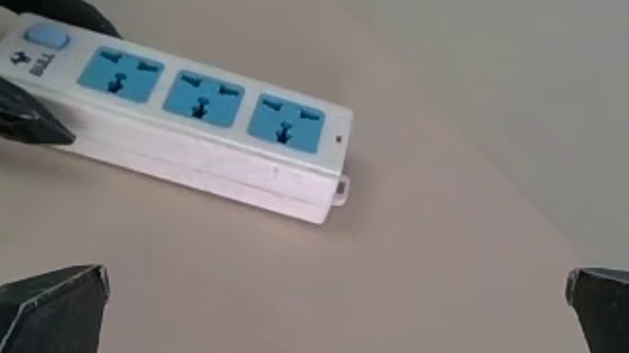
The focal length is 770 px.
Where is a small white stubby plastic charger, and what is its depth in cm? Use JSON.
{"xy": [148, 111], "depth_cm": 35.5}
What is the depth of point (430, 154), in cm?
45.1
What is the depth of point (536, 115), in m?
0.507
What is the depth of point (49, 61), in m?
0.361
